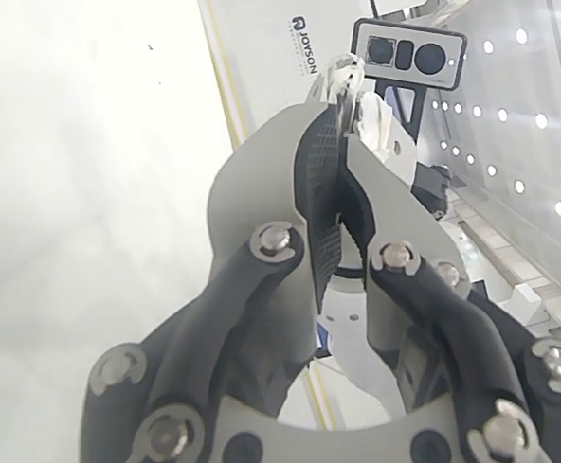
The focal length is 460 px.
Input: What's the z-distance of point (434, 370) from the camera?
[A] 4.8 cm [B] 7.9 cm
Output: B
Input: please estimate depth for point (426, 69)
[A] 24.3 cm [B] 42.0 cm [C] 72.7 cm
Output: A
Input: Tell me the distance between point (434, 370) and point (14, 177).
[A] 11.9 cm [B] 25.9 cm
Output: B
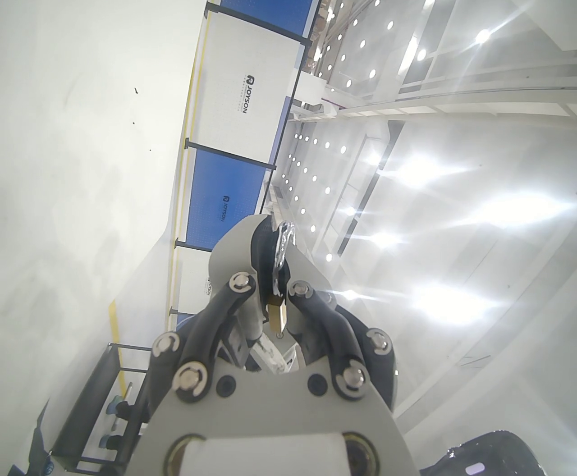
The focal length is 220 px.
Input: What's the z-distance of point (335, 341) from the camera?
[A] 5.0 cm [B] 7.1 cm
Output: B
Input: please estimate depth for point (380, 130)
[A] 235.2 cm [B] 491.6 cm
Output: B
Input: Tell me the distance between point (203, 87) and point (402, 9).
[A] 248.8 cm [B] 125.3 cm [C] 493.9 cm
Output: C
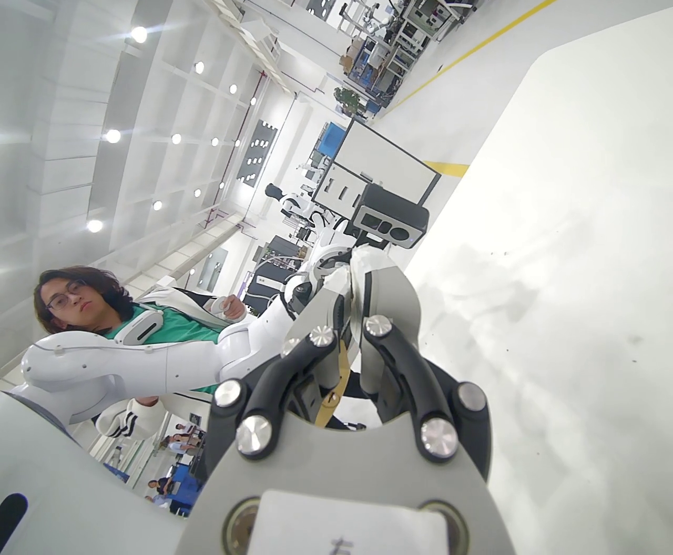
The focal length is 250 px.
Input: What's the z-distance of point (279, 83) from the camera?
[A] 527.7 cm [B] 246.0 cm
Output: A
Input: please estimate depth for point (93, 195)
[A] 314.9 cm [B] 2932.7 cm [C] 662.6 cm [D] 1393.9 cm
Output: A
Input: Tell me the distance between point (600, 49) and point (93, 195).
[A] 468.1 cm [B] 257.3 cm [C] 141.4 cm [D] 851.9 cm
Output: A
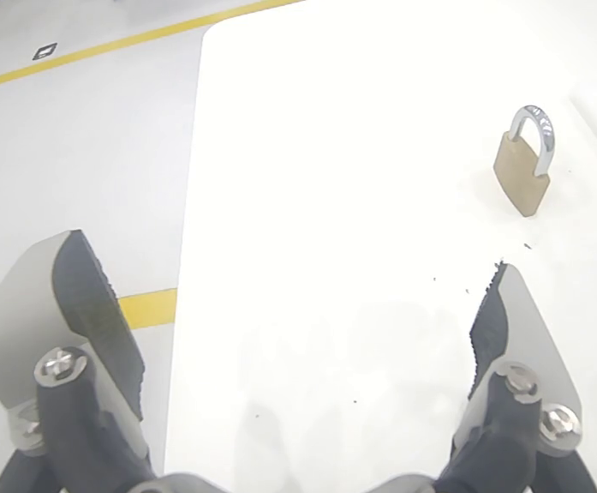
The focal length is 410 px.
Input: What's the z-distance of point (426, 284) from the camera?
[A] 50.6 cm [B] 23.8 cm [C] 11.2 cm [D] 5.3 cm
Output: B
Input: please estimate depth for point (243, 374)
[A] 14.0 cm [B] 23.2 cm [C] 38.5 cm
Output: B
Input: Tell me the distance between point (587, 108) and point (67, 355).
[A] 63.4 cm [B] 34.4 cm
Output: B
